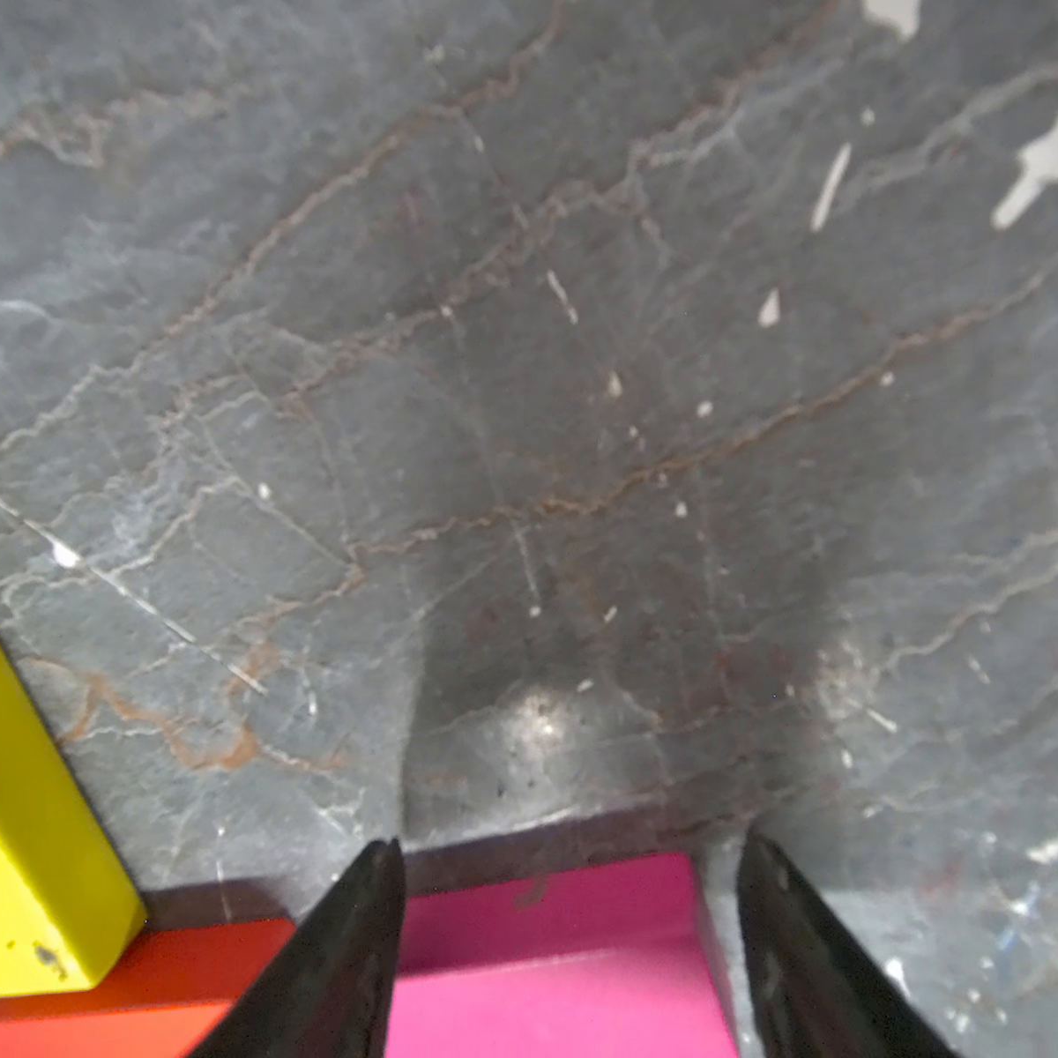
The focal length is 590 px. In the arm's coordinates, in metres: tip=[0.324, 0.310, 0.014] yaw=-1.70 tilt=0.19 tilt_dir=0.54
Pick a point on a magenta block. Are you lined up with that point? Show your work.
Magenta block: at (550, 951)
Where the gripper would land: (586, 868)
Error right in the picture ≈ -0.003 m
Error up in the picture ≈ -0.004 m
Picture right, in the arm's axes = (cos(yaw), sin(yaw)) = (cos(-1.70), sin(-1.70)) = (-0.129, -0.992)
Picture up, in the arm's axes = (-sin(yaw), cos(yaw)) = (0.992, -0.129)
Move = error right × picture right + error up × picture up = -0.003 × (-0.129, -0.992) + (-0.004) × (0.992, -0.129) = (-0.004, 0.003) m
Goal = tip + move = (0.324, 0.310) + (-0.004, 0.003) = (0.320, 0.313) m
Length of the move = √((-0.004)² + 0.003²) = 0.005 m
Lined up (within 0.02 m)? 0.005 < 0.02, so yes
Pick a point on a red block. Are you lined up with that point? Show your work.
Red block: at (128, 994)
Where the gripper would land: (586, 868)
Error right in the picture ≈ -0.078 m
Error up in the picture ≈ -0.027 m
Picture right, in the arm's axes = (cos(yaw), sin(yaw)) = (cos(-1.70), sin(-1.70)) = (-0.129, -0.992)
Picture up, in the arm's axes = (-sin(yaw), cos(yaw)) = (0.992, -0.129)
Move = error right × picture right + error up × picture up = -0.078 × (-0.129, -0.992) + (-0.027) × (0.992, -0.129) = (-0.017, 0.081) m
Goal = tip + move = (0.324, 0.310) + (-0.017, 0.081) = (0.307, 0.391) m
Length of the move = √((-0.017)² + 0.081²) = 0.083 m
Lined up (within 0.02 m)? 0.083 ≥ 0.02, so no
